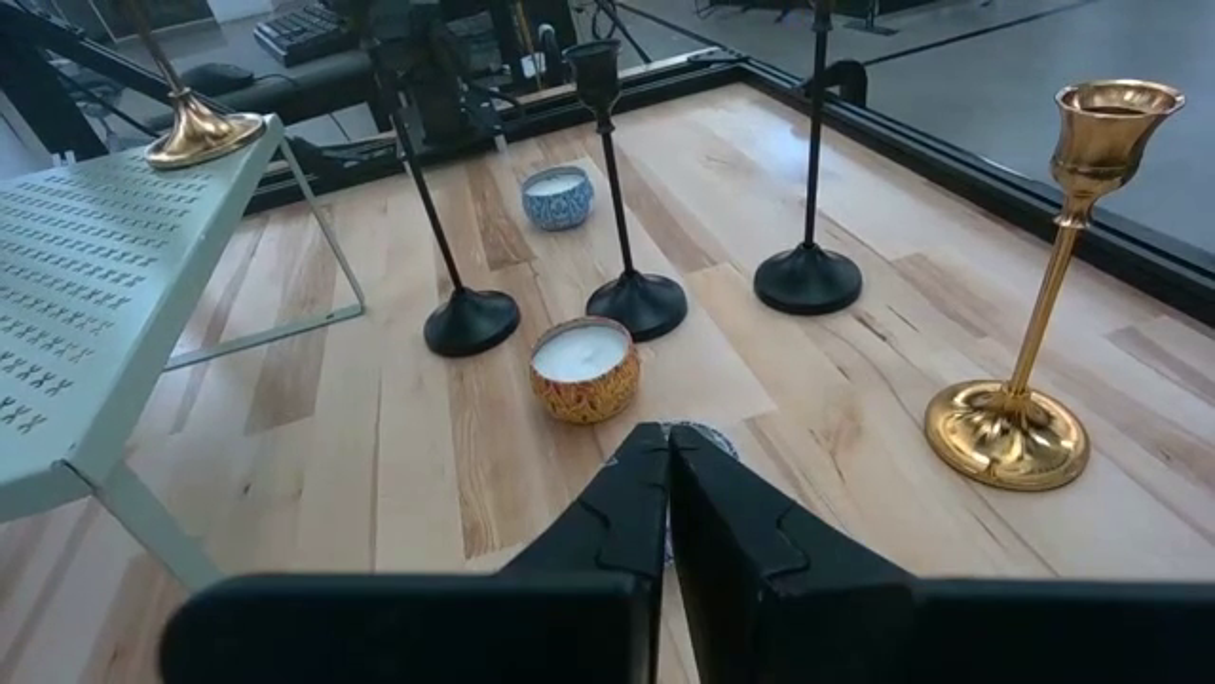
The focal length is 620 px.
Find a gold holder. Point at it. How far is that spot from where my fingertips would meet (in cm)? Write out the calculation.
Where the fingertips would meet: at (669, 449), depth ≈ 10.9 cm
Gold holder: at (1010, 437), depth ≈ 27.1 cm
Ahead = object depth − fingertip depth = 27.1 − 10.9 = 16.2 cm
Right of the fingertips ≈ 16.8 cm
Down from the fingertips ≈ 2.3 cm
Distance = √(ahead² + right² + down²) = √(16.2² + 16.8² + 2.3²) = 23.5 cm
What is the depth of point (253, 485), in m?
0.349
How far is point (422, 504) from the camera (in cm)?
31.5
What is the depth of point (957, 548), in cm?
24.7
